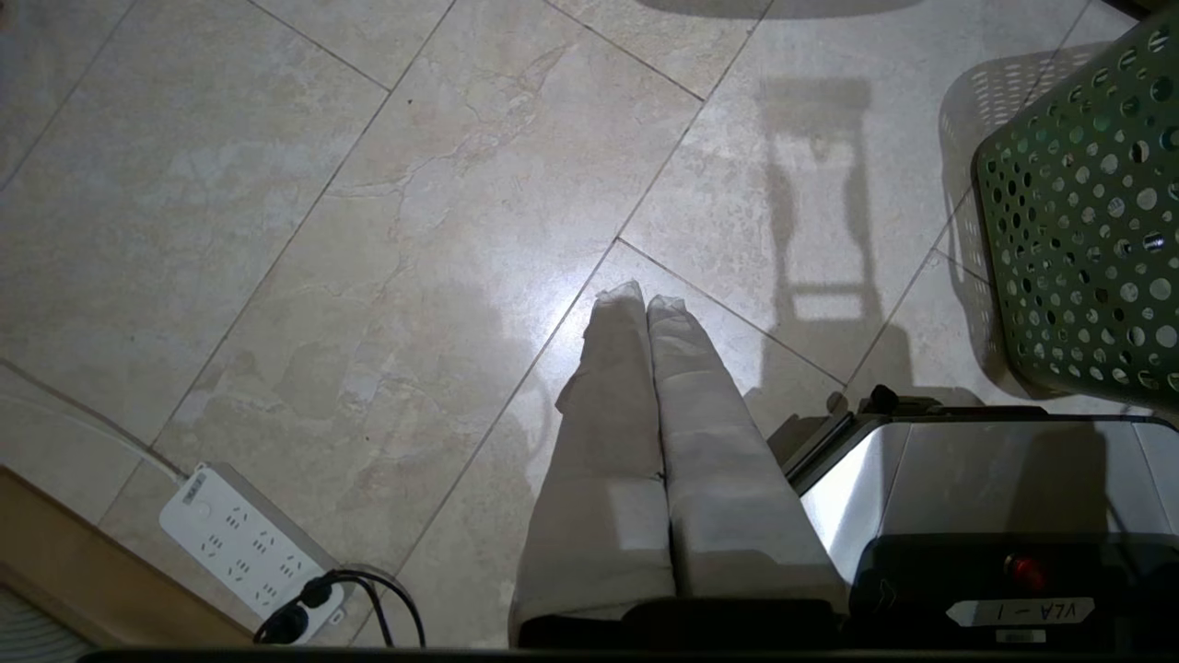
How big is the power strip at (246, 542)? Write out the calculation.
Real size: about 18.2 cm
Edges: (183, 486), (300, 590)
Size in pixels = sqrt((300 - 183)^2 + (590 - 486)^2) = 157 px
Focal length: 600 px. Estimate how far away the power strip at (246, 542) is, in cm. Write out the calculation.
Depth = focal length * real size / size in pixels = 600 * 18.2 / 157 = 69.6 cm
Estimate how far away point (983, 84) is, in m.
0.74
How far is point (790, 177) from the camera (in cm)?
73.5
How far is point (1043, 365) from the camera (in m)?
0.64
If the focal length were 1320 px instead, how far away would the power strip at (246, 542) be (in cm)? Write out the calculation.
Depth = focal length * real size / size in pixels = 1320 * 18.2 / 157 = 153.0 cm
